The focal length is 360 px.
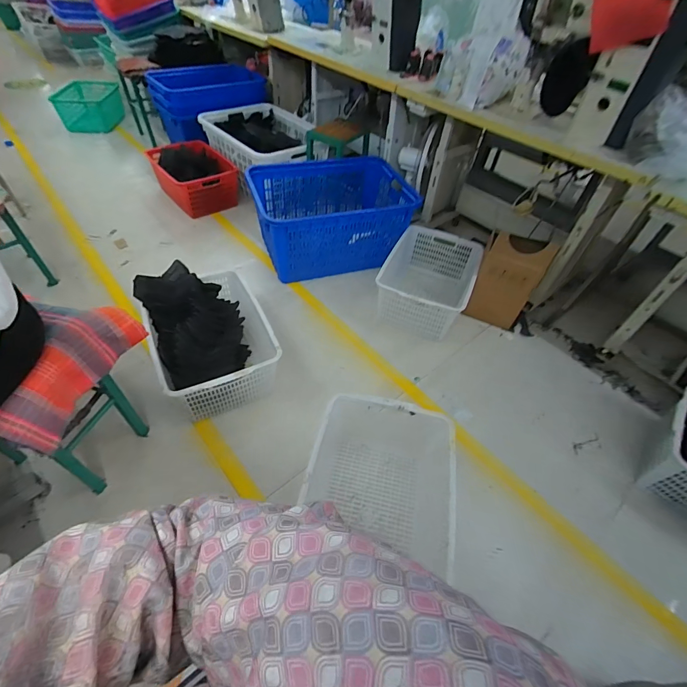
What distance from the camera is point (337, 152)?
80.39 inches

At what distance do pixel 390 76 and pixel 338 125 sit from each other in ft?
1.147

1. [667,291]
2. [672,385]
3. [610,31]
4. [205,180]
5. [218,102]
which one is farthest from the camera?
[218,102]

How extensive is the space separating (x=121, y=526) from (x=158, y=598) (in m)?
0.060

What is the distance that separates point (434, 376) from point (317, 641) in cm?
133.8

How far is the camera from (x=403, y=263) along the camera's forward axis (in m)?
1.807

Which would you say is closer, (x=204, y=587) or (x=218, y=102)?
(x=204, y=587)

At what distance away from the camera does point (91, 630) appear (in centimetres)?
20.9

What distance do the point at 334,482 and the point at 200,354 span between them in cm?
62.8

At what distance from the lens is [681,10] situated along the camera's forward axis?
0.989 m

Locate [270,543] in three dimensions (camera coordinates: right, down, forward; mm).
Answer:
(-48, 132, 237)

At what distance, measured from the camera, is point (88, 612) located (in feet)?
0.702

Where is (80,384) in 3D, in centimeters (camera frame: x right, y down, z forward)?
(-63.1, 9.7, 85.9)

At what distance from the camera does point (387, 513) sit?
1.131 m

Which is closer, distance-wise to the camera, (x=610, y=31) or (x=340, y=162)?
(x=610, y=31)

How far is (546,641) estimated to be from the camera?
1.099m

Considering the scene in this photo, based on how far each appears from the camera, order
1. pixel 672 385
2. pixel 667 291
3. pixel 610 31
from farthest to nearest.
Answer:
pixel 672 385 > pixel 667 291 > pixel 610 31

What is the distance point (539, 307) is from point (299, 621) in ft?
6.000

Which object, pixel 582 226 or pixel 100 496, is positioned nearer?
pixel 100 496

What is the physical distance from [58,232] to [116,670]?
2.318 m

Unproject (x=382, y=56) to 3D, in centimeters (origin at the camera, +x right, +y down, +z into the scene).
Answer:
(18.7, -137.9, 172.0)

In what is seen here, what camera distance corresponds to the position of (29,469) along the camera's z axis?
114.7 centimetres

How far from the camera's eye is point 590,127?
1286 mm
